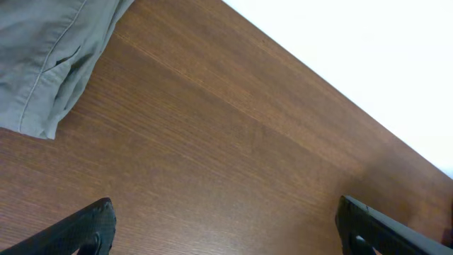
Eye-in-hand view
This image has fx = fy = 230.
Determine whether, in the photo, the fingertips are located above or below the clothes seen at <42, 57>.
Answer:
The fingertips appear below the clothes seen at <42, 57> in the photo.
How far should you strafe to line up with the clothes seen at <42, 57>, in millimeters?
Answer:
Something like 177 mm left.
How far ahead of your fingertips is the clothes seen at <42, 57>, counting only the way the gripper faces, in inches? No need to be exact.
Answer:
I'd say 6 in.
